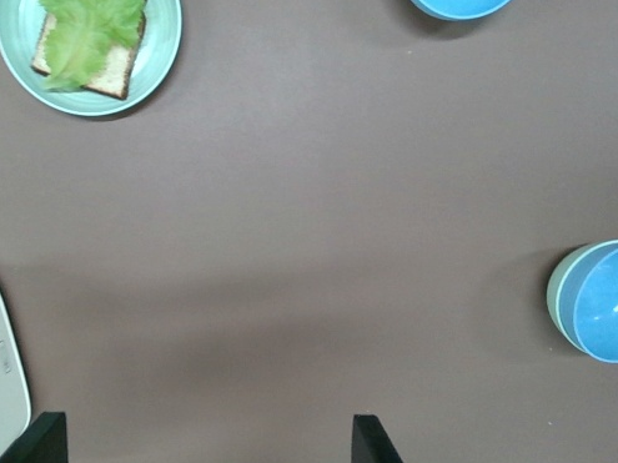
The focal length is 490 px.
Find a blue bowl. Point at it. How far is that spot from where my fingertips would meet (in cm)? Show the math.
Where the fingertips would meet: at (212, 425), depth ~ 16.4 cm
Blue bowl: at (607, 302), depth ~ 56.1 cm
Forward = object depth - fingertip depth = 56.1 - 16.4 = 39.7 cm
Right of the fingertips ~ 43.7 cm
Down from the fingertips ~ 0.8 cm
Distance = sqrt(forward**2 + right**2 + down**2) = sqrt(39.7**2 + 43.7**2 + 0.8**2) = 59.0 cm
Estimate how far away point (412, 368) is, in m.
0.588
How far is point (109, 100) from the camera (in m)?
0.536
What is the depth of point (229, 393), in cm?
59.7
